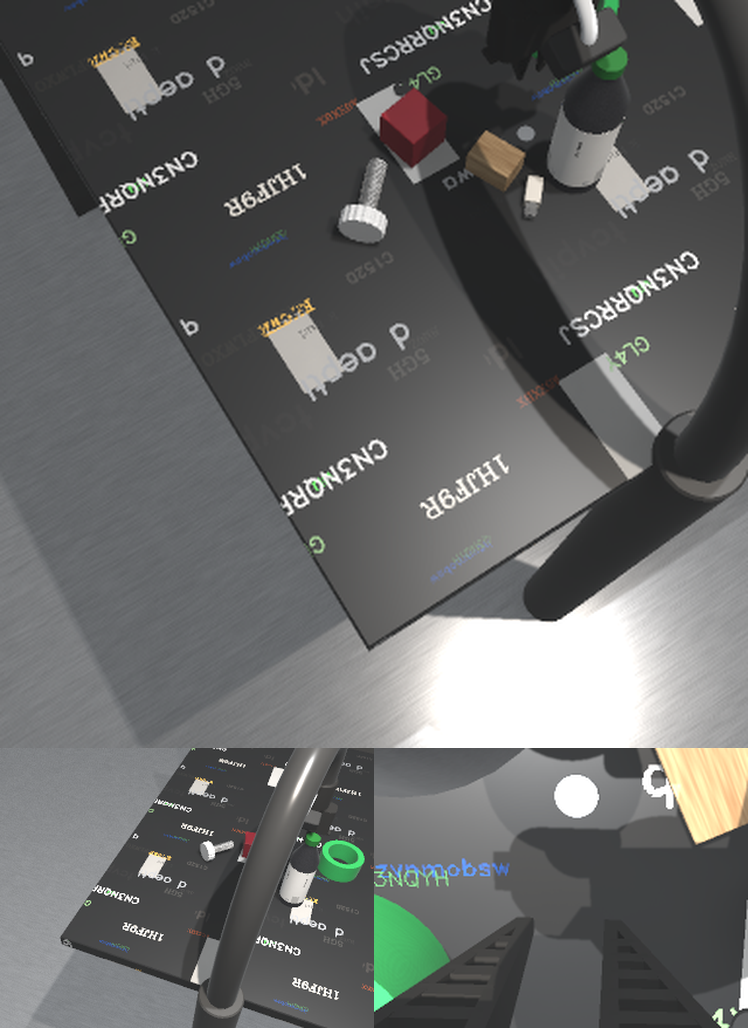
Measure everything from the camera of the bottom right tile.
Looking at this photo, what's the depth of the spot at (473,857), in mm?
232 mm
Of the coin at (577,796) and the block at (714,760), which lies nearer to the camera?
The block
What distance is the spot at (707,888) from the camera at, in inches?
9.0 in
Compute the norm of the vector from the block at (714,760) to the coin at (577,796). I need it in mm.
62 mm
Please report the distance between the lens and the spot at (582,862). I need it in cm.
22.9 cm
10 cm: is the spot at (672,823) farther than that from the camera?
Yes
